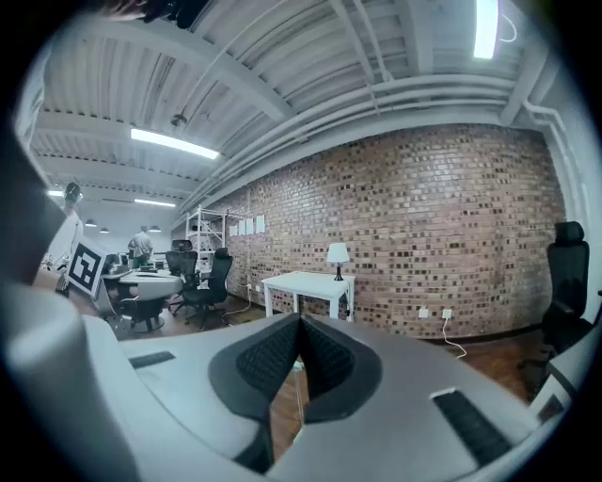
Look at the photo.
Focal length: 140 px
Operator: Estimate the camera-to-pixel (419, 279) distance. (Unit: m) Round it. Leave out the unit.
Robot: 1.1
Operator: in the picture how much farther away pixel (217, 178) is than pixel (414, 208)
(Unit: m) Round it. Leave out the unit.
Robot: 1.4
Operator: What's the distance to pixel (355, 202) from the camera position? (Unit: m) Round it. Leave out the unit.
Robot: 1.4
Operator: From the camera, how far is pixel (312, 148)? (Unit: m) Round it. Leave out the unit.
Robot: 1.7
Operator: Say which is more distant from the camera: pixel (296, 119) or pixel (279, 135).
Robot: pixel (279, 135)
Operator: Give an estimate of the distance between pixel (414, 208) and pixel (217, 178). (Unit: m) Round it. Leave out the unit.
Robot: 3.2
